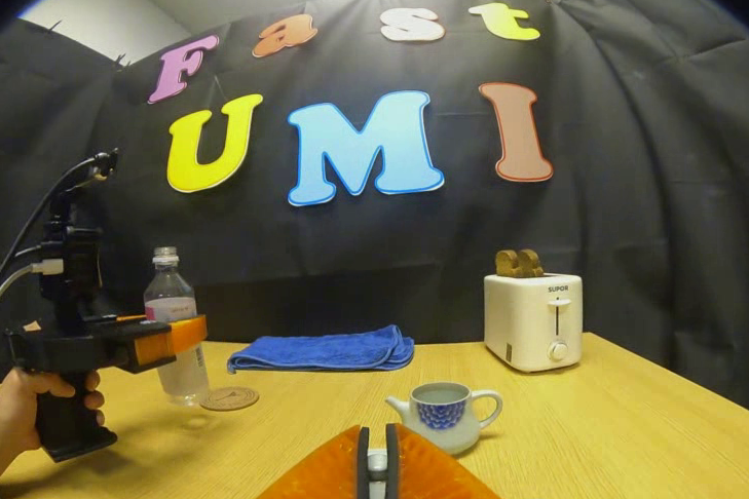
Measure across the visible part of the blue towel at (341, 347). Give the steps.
Real span ≈ 34.1 cm
Opposite edges: (240, 350), (414, 346)
Span in the image = sqrt((414 - 240)^2 + (350 - 346)^2) = 174 px
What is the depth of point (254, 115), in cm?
71.5
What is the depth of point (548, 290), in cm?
42.2
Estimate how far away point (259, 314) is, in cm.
74.0
